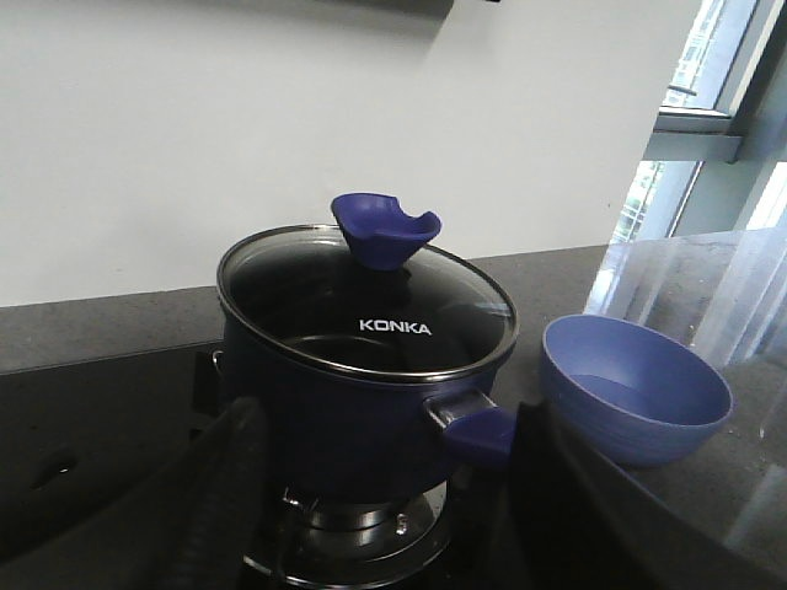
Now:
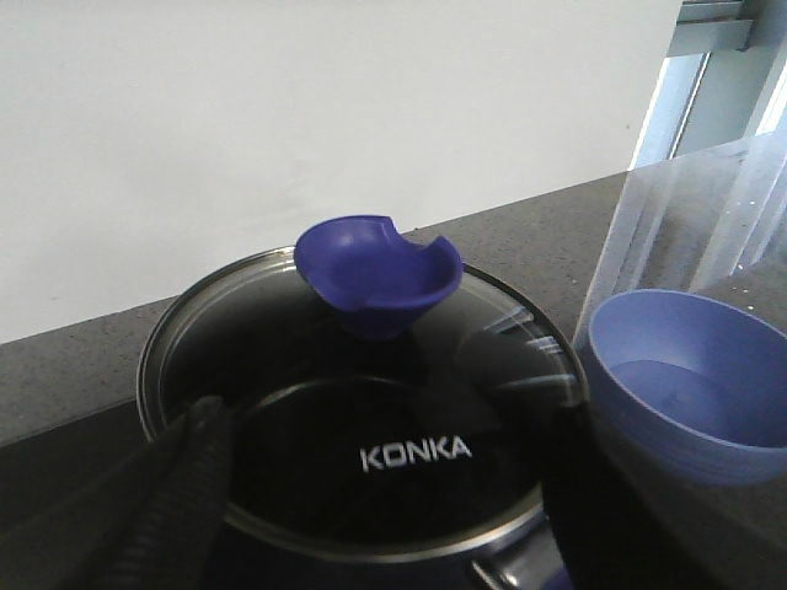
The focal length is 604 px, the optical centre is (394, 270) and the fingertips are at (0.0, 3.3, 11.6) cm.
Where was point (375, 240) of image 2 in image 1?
[385, 209]
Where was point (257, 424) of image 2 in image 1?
[291, 313]
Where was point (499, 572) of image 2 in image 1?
[442, 410]
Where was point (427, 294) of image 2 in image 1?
[414, 234]
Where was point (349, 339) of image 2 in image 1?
[359, 277]
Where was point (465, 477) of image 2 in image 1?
[425, 348]
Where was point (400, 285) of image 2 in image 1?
[397, 229]
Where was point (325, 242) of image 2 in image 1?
[351, 204]
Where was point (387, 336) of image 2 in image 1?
[386, 267]
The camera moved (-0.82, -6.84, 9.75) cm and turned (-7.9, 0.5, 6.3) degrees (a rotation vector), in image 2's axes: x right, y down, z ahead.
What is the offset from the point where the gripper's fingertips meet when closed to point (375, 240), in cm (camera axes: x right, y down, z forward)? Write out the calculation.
Match in image 1: (385, 209)
Lens distortion: small
Without the rotation = (385, 209) rotated by (7.9, -0.5, -6.3) degrees = (368, 125)
Shift in y = 125 − 240 = -115 px
Pixels from centre = 125 − 270 = -145 px
Depth = (focal length × move down − pixels from centre × move ahead) / shift = (604 × (-6.84) − (-145) × 9.75) / (-115) = (-4131.36 − (-1413.75)) / (-115) = -2717.61 / (-115) = 23.6 cm
Right of the camera = (x − centre x) × depth / focal length = (375 − 394) × 23.6 / 604 = -0.7 cm
Down from the camera = (y − centre y) × depth / focal length = (240 − 270) × 23.6 / 604 = -1.2 cm
From the fingertips = (right, down, depth) − fingertips = (-0.7, -1.2, 23.6) − (0.0, 3.3, 11.6) = (-0.7, -4.5, 12.0) cm
Between the fingers? no
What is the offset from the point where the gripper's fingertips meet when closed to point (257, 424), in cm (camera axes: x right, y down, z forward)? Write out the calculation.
Match in image 1: (291, 313)
Lens distortion: small
Without the rotation = (291, 313) rotated by (7.9, -0.5, -6.3) degrees = (287, 241)
Shift in y = 241 − 424 = -183 px
Pixels from centre = 241 − 270 = -29 px
Depth = (focal length × move down − pixels from centre × move ahead) / shift = (604 × (-6.84) − (-29) × 9.75) / (-183) = (-4131.36 − (-282.75)) / (-183) = -3848.61 / (-183) = 21.0 cm
Right of the camera = (x − centre x) × depth / focal length = (257 − 394) × 21.0 / 604 = -4.8 cm
Down from the camera = (y − centre y) × depth / focal length = (424 − 270) × 21.0 / 604 = 5.4 cm
From the fingertips = (right, down, depth) − fingertips = (-4.8, 5.4, 21.0) − (0.0, 3.3, 11.6) = (-4.8, 2.1, 9.4) cm
Between the fingers? no
